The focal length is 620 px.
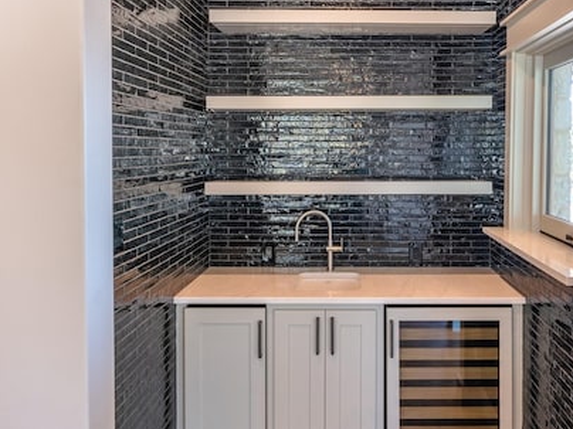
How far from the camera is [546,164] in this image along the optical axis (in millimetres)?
2735

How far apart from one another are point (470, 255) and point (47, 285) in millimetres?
2228

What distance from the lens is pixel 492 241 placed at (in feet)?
10.3

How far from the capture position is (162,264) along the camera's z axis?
2.53 metres

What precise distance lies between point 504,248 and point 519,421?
78 centimetres

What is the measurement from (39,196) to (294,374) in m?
1.49

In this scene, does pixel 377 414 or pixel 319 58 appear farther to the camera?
pixel 319 58

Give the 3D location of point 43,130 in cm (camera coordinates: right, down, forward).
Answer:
(-58, -20, 154)

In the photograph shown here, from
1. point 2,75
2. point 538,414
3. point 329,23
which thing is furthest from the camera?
point 329,23

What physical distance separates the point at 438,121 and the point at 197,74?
48.7 inches

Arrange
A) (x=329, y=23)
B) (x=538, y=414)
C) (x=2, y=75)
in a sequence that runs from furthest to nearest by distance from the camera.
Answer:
(x=329, y=23) > (x=538, y=414) > (x=2, y=75)

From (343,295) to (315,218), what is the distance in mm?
674

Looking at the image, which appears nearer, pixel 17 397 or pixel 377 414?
pixel 17 397

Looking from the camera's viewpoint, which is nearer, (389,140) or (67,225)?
(67,225)

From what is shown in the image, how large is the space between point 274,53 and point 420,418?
6.25 ft

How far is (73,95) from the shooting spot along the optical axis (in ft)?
5.01

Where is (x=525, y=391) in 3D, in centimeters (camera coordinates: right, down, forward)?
(101, 75, 256)

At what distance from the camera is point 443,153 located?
3.17 meters

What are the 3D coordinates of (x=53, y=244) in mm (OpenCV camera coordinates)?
(-556, 70, 1562)

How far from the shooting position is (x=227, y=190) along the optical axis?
3162 millimetres

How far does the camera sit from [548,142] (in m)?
2.73

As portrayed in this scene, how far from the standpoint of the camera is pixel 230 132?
3.27m

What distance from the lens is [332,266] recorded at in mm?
3197
